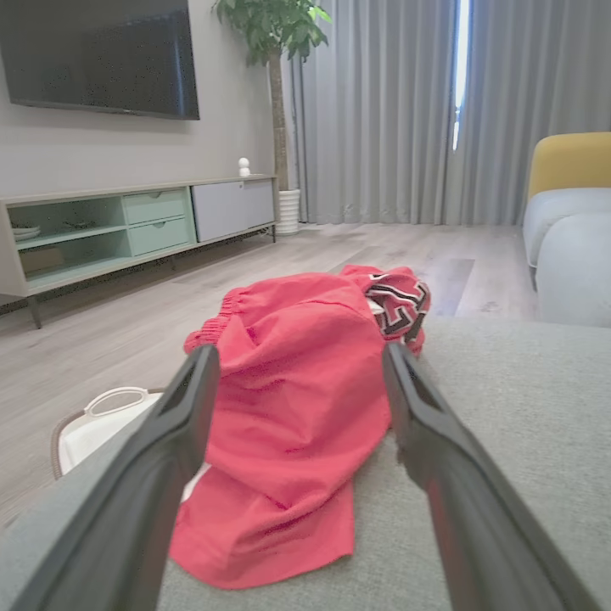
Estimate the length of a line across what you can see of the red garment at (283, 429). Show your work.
Physical size ≈ 20.0 cm
Edge pixels: (273, 581), (294, 275)
Size in pixels = √((294 − 273)² + (581 − 275)²) = 307 px
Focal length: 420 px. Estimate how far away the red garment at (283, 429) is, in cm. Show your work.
Distance from the camera = focal length × physical size / size in pixels = 420 × 20.0 / 307 = 27.4 cm
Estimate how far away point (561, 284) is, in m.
0.961
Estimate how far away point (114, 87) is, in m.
2.046
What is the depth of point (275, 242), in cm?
320.1
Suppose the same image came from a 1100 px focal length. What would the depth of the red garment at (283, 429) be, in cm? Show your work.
Distance from the camera = focal length × physical size / size in pixels = 1100 × 20.0 / 307 = 71.7 cm
